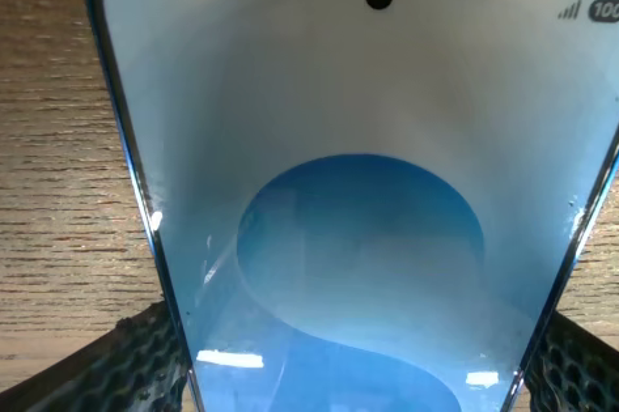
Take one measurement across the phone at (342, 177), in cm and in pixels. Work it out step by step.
Real span ≈ 7.6 cm
Opposite edges: (132, 177), (611, 177)
Apparent span = 611 - 132 = 479 px
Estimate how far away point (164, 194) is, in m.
0.069
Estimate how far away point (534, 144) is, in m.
0.063
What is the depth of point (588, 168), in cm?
6.6
